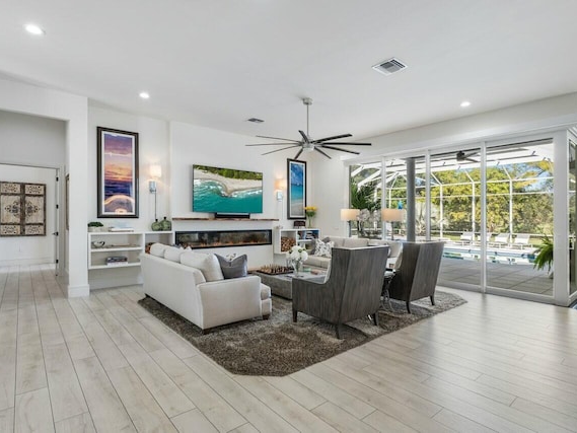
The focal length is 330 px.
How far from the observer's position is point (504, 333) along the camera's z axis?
3.65m

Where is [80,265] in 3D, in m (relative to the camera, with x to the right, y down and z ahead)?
(-3.30, 0.77, 5.38)

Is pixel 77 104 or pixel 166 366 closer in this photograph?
pixel 166 366

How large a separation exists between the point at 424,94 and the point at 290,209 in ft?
14.7

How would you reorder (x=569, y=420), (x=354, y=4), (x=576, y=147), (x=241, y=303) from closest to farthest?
(x=569, y=420) < (x=354, y=4) < (x=241, y=303) < (x=576, y=147)

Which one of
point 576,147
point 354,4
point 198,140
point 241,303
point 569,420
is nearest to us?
point 569,420

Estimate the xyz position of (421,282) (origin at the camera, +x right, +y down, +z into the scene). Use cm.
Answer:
(180, 89, 444)

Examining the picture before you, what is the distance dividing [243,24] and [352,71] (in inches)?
60.6

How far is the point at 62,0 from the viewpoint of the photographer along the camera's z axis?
291cm

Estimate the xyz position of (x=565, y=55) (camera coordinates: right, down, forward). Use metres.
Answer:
(3.08, -1.79, 3.60)

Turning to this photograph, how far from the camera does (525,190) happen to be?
17.3 ft

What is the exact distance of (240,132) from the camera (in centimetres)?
733

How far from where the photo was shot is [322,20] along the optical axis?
3.10 metres

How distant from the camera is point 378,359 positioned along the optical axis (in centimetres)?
299

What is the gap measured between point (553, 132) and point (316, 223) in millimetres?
5304

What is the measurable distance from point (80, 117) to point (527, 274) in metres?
7.66

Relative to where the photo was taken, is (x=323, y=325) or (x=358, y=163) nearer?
(x=323, y=325)

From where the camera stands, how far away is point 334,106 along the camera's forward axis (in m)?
5.49

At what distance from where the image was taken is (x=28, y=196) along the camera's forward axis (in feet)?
29.1

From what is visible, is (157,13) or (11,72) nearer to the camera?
(157,13)

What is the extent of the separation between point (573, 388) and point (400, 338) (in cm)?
143

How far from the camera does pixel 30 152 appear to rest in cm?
629

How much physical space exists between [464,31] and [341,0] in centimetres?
135
